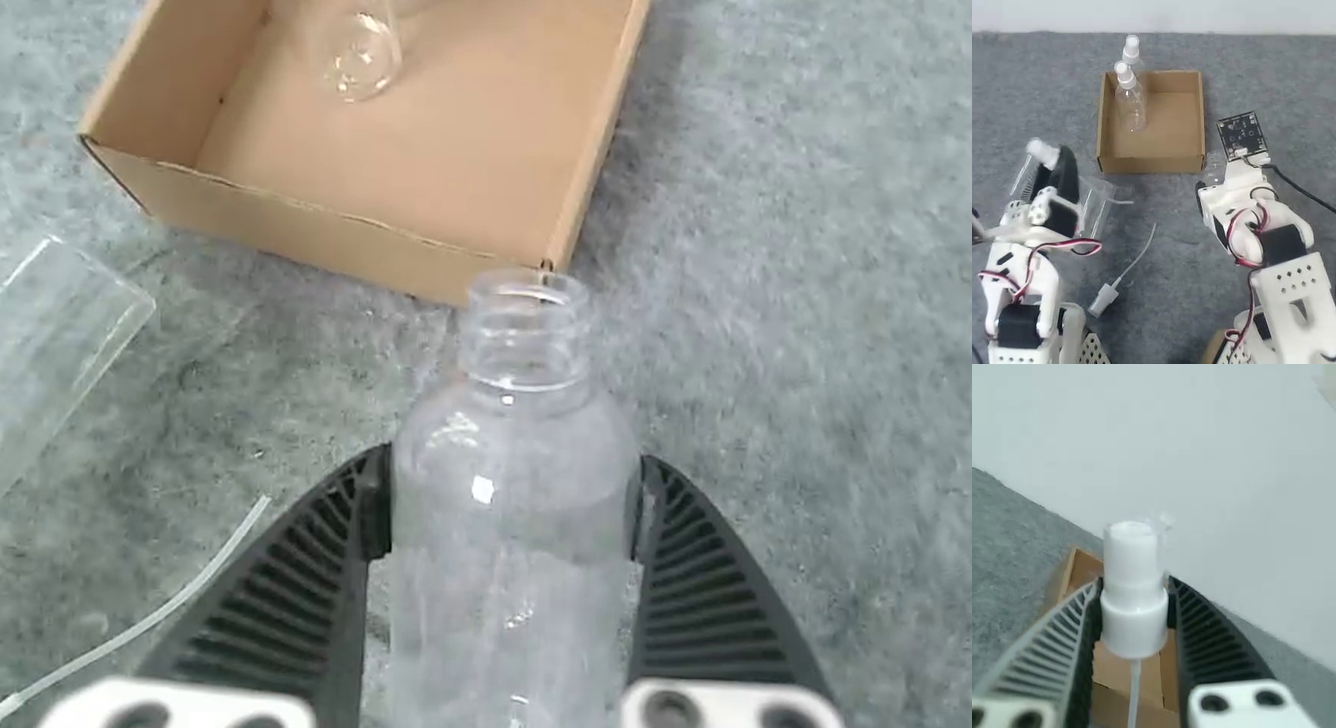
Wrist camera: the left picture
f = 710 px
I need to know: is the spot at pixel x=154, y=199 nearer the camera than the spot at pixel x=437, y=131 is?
Yes.
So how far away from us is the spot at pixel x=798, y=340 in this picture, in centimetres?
Roughly 25.1 cm.
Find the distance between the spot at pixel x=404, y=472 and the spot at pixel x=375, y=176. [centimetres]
Roughly 18.2 cm.
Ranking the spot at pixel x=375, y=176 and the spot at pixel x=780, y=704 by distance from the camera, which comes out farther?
The spot at pixel x=375, y=176.
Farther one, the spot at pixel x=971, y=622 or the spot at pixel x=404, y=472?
The spot at pixel x=971, y=622.
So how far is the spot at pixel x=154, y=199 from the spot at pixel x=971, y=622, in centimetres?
Roughly 30.3 cm.
